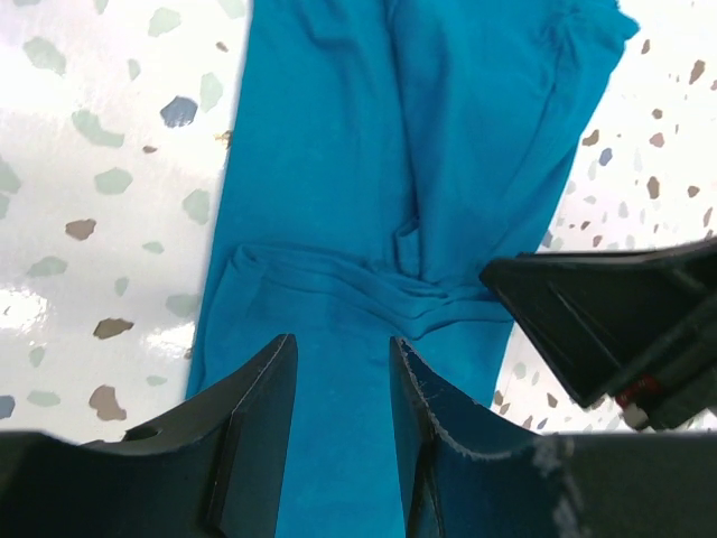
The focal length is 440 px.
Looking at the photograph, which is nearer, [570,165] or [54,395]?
[54,395]

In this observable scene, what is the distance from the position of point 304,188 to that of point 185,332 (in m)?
0.090

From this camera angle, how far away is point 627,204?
1.137 ft

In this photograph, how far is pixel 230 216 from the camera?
20.4 cm

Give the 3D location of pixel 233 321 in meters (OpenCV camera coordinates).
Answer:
(-0.064, 0.023, 0.211)

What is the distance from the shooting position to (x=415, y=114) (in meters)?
0.231

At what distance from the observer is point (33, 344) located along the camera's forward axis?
0.179 m

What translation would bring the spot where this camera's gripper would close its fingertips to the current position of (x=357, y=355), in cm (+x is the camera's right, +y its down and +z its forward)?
(0.4, 2.3, 9.9)

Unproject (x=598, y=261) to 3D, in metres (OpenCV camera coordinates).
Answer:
(0.097, -0.005, 0.181)

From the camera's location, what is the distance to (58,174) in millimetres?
172

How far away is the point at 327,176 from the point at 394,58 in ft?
0.231

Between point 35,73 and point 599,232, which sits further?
point 599,232

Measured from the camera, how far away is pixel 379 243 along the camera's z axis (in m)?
0.239

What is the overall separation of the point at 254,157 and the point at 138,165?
50 millimetres

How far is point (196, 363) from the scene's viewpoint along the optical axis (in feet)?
0.689

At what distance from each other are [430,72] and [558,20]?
4.46 inches

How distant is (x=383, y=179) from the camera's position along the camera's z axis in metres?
0.234

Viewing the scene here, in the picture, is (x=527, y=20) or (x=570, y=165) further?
(x=570, y=165)

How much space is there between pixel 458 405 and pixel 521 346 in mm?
252

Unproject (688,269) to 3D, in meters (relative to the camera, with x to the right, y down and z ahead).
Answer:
(0.117, -0.001, 0.157)

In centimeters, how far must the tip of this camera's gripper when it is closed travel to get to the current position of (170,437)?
8.3

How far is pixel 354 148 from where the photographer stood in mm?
225

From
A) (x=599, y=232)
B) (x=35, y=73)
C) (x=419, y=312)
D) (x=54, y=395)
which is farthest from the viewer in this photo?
(x=599, y=232)

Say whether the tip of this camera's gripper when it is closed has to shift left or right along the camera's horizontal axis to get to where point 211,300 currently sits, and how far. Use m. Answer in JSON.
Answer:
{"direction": "left", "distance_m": 0.065}

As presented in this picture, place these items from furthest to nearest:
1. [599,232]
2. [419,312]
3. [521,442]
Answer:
[599,232] > [419,312] > [521,442]

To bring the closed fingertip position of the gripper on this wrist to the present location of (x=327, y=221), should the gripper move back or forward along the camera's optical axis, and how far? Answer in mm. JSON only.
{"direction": "forward", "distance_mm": 77}

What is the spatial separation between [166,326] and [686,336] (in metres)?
0.214
